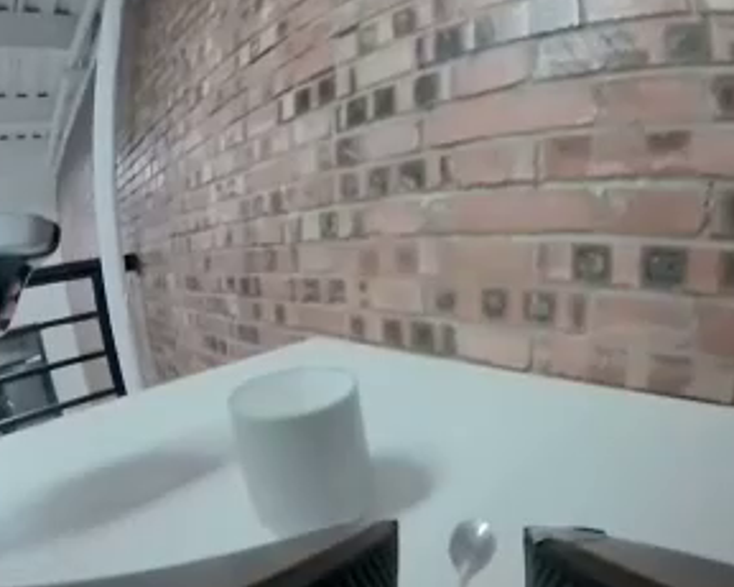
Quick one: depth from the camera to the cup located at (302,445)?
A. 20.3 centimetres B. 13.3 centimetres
A.
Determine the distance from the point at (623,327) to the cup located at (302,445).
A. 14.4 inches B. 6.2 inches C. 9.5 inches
A.
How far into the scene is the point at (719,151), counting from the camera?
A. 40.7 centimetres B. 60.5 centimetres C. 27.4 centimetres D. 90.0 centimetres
C.
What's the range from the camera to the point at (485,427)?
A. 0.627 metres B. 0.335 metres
B.
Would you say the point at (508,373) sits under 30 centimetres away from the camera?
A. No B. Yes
A.
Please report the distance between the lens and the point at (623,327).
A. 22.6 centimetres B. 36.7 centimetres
B.
